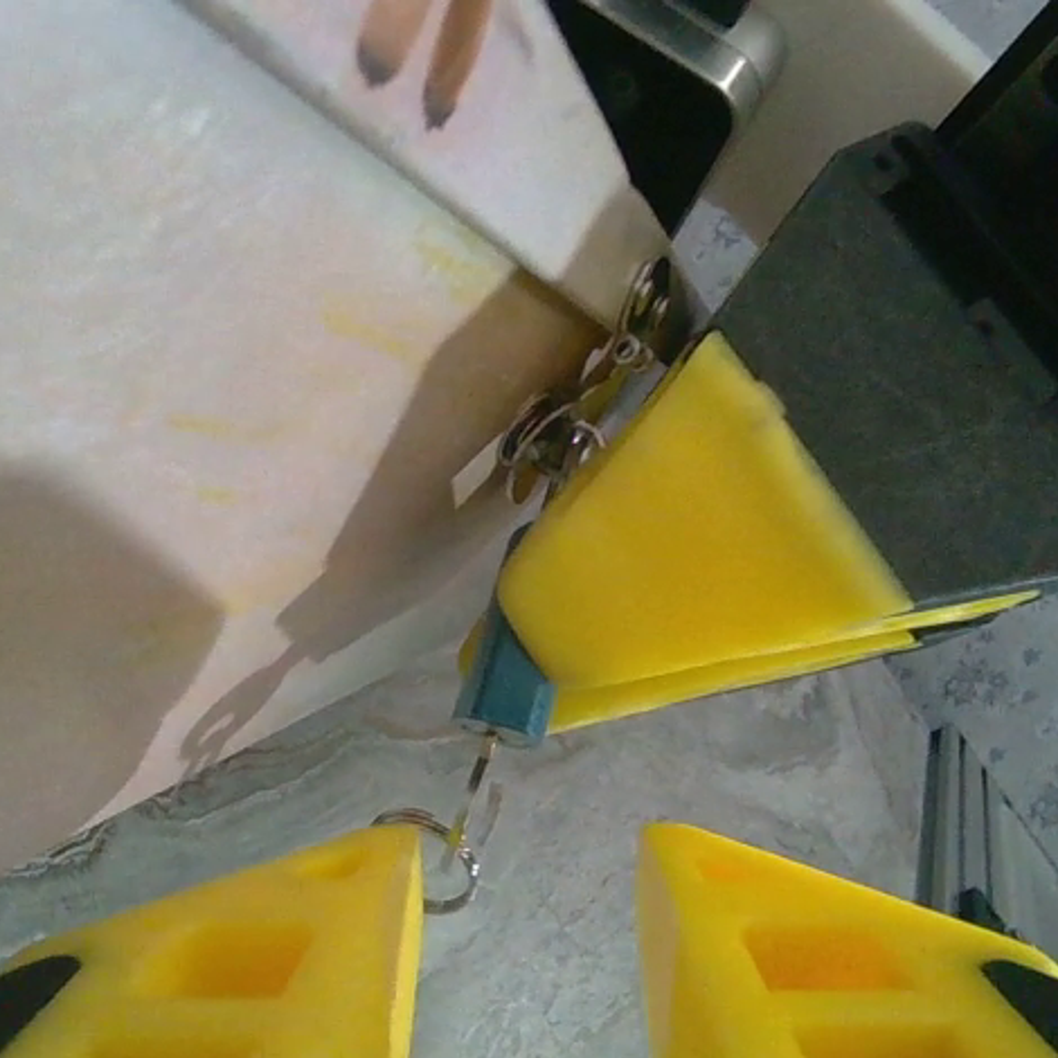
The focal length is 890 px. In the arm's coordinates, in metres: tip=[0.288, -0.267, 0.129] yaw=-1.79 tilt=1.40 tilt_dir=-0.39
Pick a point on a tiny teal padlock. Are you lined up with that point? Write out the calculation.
Tiny teal padlock: pixel (505, 696)
Going straight down, the gripper lands: below the picture
Gap right in the picture: about -0.010 m
Gap up in the picture: about 0.015 m
Picture right, in the arm's axes = (cos(yaw), sin(yaw)) = (cos(-1.79), sin(-1.79)) = (-0.217, -0.976)
Picture up, in the arm's axes = (-sin(yaw), cos(yaw)) = (0.976, -0.217)
Move = gap right * picture right + gap up * picture up = -0.010 * (-0.217, -0.976) + 0.015 * (0.976, -0.217) = (0.017, 0.007) m
Target = tip + move = (0.288, -0.267) + (0.017, 0.007) = (0.305, -0.260) m
Length of the move = sqrt(0.017^2 + 0.007^2) = 0.018 m
Lined up (within 0.02 m)? 0.018 < 0.02, so yes
